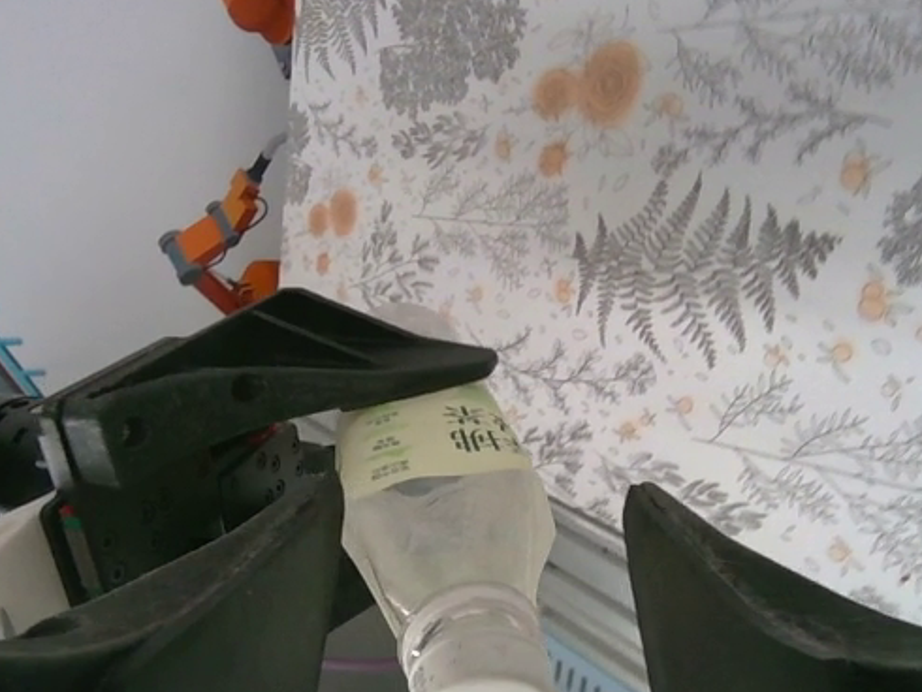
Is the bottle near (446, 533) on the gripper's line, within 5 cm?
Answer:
Yes
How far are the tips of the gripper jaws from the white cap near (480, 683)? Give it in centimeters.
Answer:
3.6
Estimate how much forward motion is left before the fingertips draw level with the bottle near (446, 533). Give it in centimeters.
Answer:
0.5
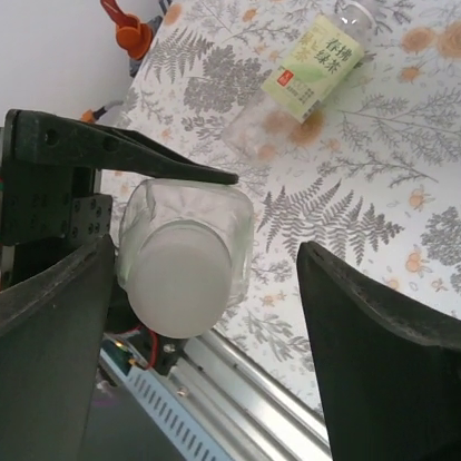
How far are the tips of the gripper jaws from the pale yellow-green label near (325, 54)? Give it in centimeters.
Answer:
36.7
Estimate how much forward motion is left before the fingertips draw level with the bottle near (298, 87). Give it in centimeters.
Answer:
30.1
